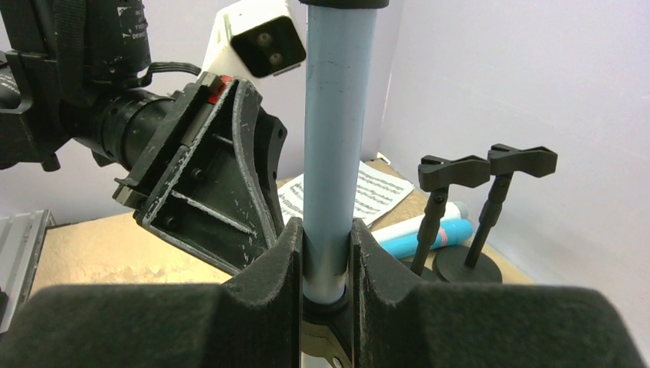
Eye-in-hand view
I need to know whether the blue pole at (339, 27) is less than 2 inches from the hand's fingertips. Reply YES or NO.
NO.
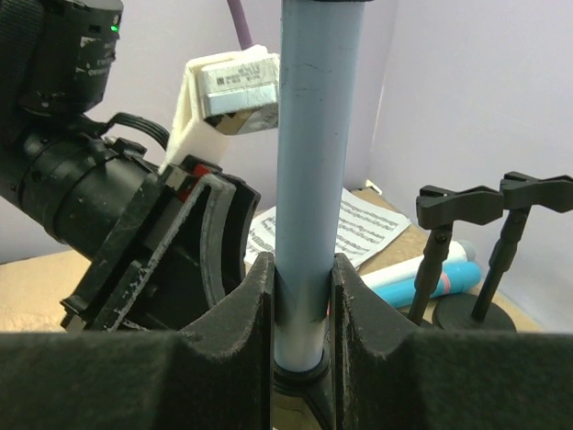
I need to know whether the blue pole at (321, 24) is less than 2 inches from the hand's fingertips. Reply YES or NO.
NO.
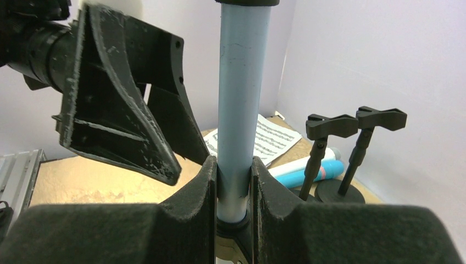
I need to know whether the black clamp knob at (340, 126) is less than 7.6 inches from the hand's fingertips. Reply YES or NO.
NO.
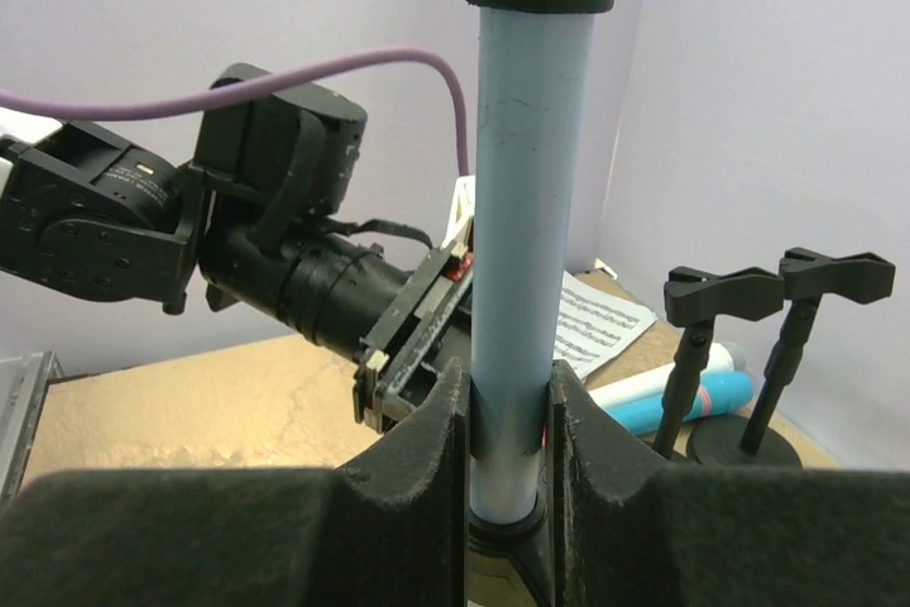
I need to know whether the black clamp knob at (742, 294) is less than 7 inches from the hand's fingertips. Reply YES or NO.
NO.
